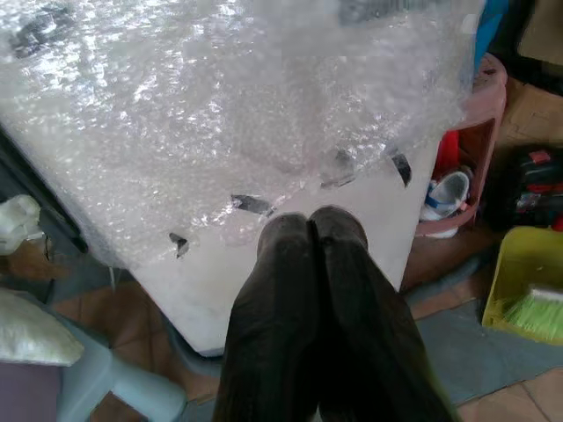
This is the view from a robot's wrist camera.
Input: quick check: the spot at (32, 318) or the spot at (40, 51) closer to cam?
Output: The spot at (40, 51)
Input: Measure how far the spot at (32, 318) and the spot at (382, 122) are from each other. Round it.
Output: 46 centimeters
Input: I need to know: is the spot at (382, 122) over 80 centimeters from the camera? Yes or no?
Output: No
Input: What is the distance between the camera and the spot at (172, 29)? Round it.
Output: 29 centimeters
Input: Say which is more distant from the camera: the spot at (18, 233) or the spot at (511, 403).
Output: The spot at (511, 403)
